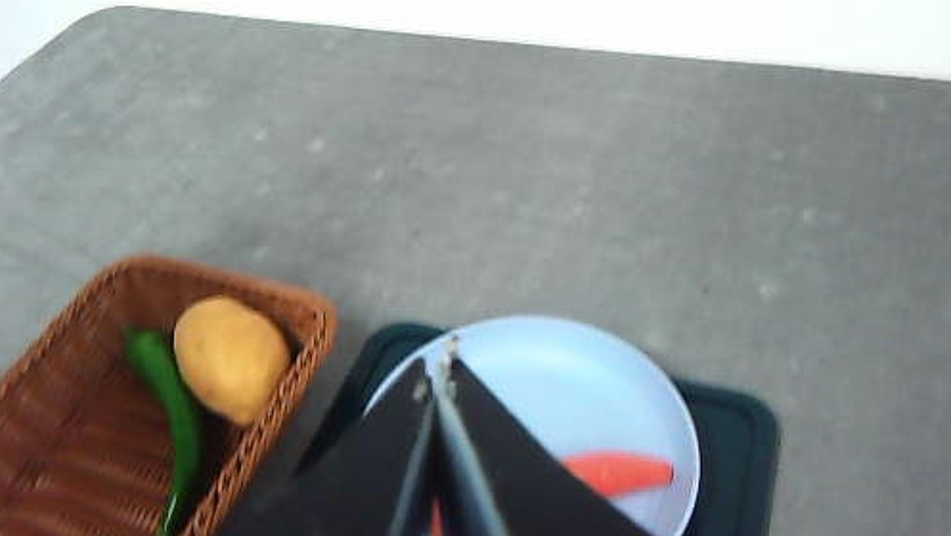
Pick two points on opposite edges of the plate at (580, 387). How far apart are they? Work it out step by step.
Actual span ≈ 18.2 cm
Edge pixels: (428, 344), (698, 466)
Span in the image = √((698 - 428)² + (466 - 344)²) = 296 px
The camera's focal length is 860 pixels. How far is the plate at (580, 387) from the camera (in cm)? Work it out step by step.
Distance = focal length × actual span / span in the image = 860 × 18.2 / 296 = 52.9 cm
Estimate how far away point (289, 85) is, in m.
0.866
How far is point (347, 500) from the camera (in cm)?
8.7
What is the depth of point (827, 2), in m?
0.727
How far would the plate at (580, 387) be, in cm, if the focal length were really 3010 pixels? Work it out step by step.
Distance = focal length × actual span / span in the image = 3010 × 18.2 / 296 = 185.1 cm
